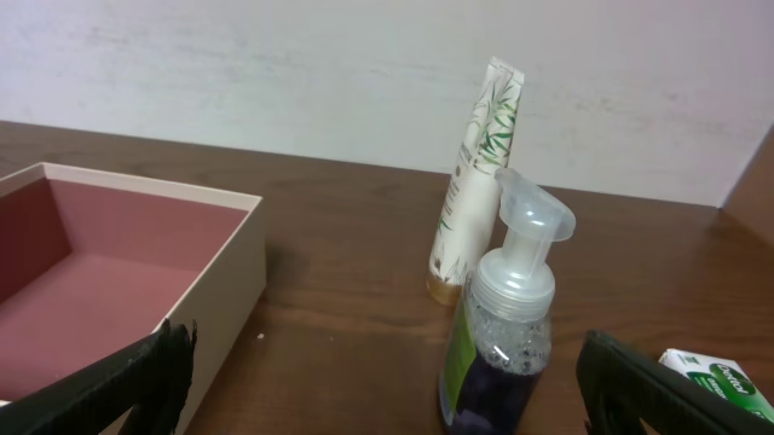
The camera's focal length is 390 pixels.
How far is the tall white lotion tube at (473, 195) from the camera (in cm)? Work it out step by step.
Real size ≈ 20.5 cm
Edges: (443, 304), (510, 65)
Size in the image = √((510 − 443)² + (304 − 65)²) = 248 px
Distance from the camera = focal length × real size / size in the image = 390 × 20.5 / 248 = 32.2 cm
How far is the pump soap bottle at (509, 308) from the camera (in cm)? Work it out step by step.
Real size ≈ 4.5 cm
Edges: (462, 296), (548, 318)
Size in the image = √((548 − 462)² + (318 − 296)²) = 89 px
Distance from the camera = focal length × real size / size in the image = 390 × 4.5 / 89 = 19.7 cm
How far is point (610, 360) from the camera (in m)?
0.082
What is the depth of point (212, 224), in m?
0.324
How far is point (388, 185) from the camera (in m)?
0.556
